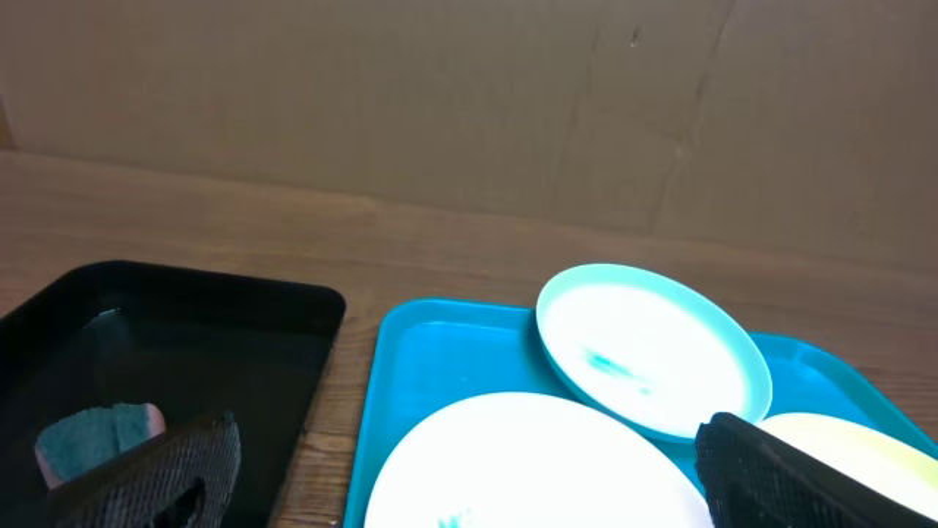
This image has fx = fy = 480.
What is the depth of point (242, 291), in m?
0.33
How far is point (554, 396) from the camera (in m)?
0.35
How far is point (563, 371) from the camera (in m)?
0.34
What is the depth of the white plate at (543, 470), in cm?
28.6
